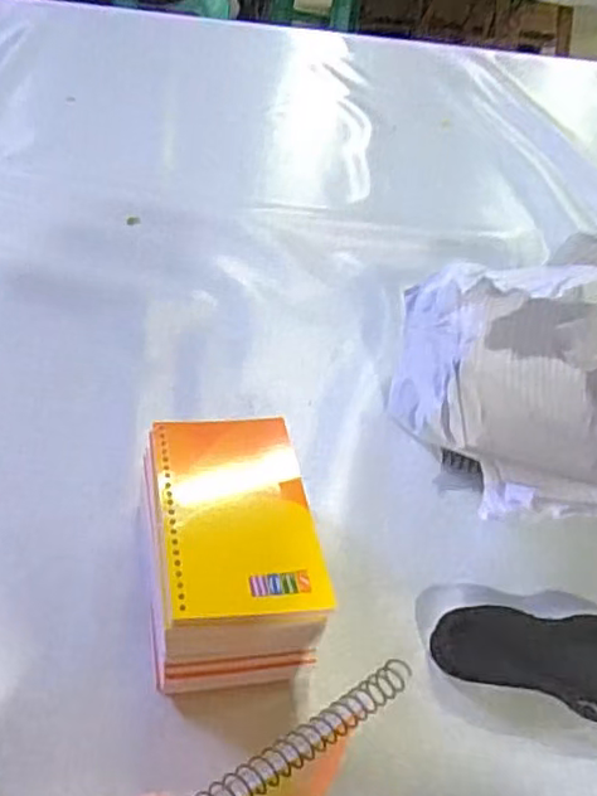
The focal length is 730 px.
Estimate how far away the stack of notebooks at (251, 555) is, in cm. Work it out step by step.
Opposite edges: (239, 420), (239, 687)
True span ~ 15.1 cm
Span in pixels = 687 - 420 = 267 px
Distance from the camera = focal length * true span / span in pixels = 730 * 15.1 / 267 = 41.3 cm
